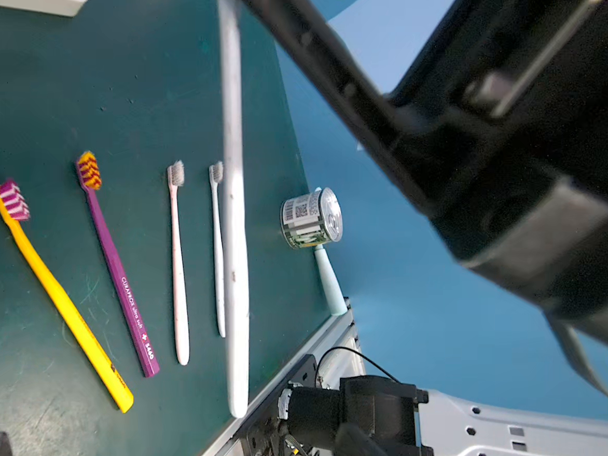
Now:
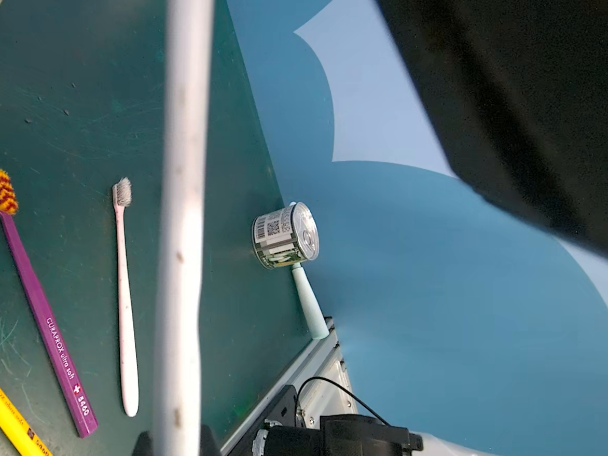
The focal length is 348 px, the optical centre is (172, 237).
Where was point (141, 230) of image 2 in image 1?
[190, 207]
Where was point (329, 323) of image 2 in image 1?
[347, 302]
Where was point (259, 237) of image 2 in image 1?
[287, 219]
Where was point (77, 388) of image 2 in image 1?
[144, 336]
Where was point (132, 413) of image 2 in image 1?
[183, 362]
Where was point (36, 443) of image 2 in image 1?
[116, 376]
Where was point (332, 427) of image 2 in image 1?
[350, 385]
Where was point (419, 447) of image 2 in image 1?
[425, 401]
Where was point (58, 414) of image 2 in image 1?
[129, 357]
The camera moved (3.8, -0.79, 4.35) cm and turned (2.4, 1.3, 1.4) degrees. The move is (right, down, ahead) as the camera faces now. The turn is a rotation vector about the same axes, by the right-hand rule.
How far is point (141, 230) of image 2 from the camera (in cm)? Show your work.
Match in image 1: (190, 207)
Lens distortion: small
Without the rotation = (190, 207) rotated by (-2.4, -1.3, -1.4) degrees = (181, 221)
Parallax in x = 181 - 141 = 40 px
Pixels from centre = 181 - 172 = 9 px
Depth = (focal length * move right - pixels from centre * move ahead) / parallax = (348 * 3.8 - 9 * 4.35) / 40 = (1322.4 - 39.15) / 40 = 1283.25 / 40 = 32.1 cm
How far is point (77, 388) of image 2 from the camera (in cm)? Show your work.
Match in image 1: (144, 336)
Lens distortion: small, but non-square pixels can throw off triangulation
Depth ~ 23.9 cm
